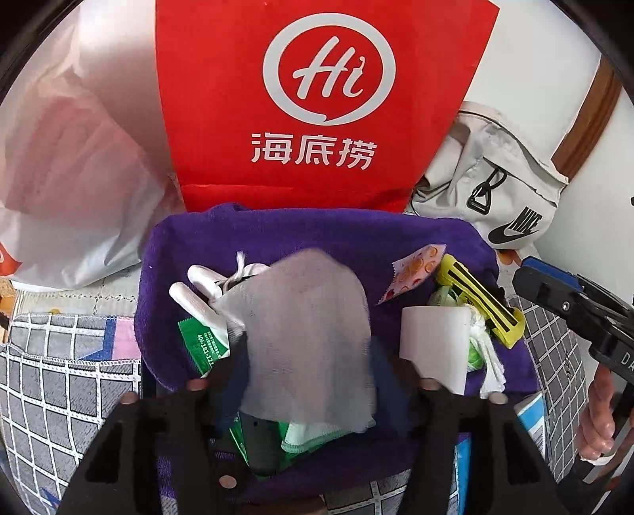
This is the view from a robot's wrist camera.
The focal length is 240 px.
Q1. Measure the straight-line distance from the white glove at 198,285 to the spot at pixel 344,147. (in centimetres)
A1. 15.1 centimeters.

Q2. Compare the depth of the fruit-print sachet at 416,269 and the spot at pixel 317,386. Which is farther?
A2. The fruit-print sachet at 416,269.

Q3. How far back from the lens is the white glove at 198,285 in centimetres?
A3. 16.4 centimeters.

Q4. Distance of the green packet at 202,345 relative to the purple towel at 341,234 in centimetres?
A4. 15.2 centimeters.

Q5. Say which is more distant from the camera: the spot at pixel 253,167 or the purple towel at 341,234.
A5. The purple towel at 341,234.

Q6. What's the spatial distance between the fruit-print sachet at 416,269 and the spot at pixel 387,335 in centimetres?
A6. 6.2 centimeters.

Q7. At what distance from the camera does the red paper bag at 317,103 appear in centimetres?
A7. 13.3 centimeters.

